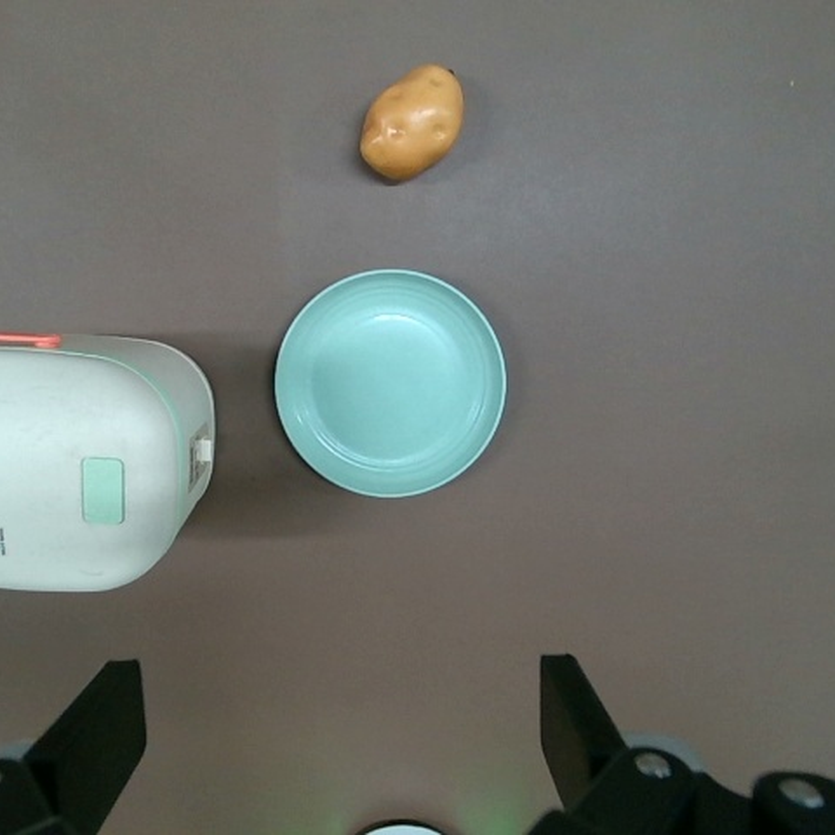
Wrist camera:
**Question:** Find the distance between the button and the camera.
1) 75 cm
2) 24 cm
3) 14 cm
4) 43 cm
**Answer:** 4) 43 cm

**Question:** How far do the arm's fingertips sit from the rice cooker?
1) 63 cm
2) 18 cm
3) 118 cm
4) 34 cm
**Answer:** 4) 34 cm

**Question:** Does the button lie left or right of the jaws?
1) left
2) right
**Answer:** 1) left

